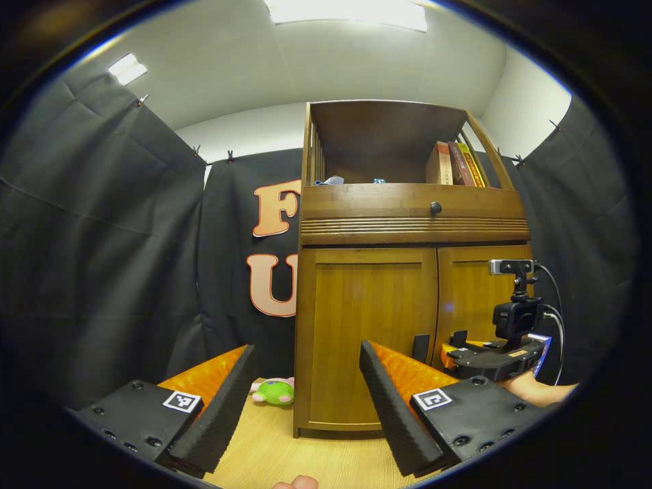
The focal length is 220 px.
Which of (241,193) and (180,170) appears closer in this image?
(180,170)

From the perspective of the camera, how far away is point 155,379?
19.26 inches

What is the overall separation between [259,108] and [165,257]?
2359 mm

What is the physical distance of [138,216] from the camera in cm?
59.6

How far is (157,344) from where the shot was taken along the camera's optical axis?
0.577m

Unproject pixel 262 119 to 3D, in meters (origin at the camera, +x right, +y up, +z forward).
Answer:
(-0.673, 1.613, 1.995)

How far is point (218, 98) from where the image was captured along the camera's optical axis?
1.808 metres

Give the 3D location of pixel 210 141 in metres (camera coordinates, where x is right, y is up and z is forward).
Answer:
(-1.306, 1.384, 2.012)

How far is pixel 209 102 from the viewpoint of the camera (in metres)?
1.848

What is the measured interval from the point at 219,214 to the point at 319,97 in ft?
6.624

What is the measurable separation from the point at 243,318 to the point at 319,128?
103.6 cm

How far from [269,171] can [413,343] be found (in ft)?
3.805

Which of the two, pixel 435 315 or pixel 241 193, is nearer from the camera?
pixel 435 315

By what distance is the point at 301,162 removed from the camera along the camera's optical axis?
114.0 centimetres

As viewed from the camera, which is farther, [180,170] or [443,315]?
[180,170]

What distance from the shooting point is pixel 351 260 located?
1.412ft

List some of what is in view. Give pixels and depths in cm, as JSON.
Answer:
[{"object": "green plush toy", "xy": [274, 392], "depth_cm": 53.8}, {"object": "shoe cabinet", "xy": [409, 230], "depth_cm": 43.0}]

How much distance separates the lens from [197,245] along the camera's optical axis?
95.1 cm
